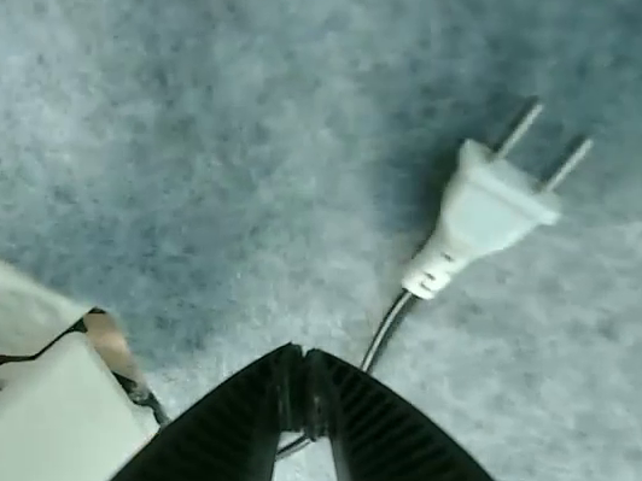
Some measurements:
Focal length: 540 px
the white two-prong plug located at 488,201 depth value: 122 mm
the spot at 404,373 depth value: 155 mm
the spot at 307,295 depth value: 152 mm
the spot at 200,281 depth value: 160 mm
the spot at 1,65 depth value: 144 mm
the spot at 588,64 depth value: 106 mm
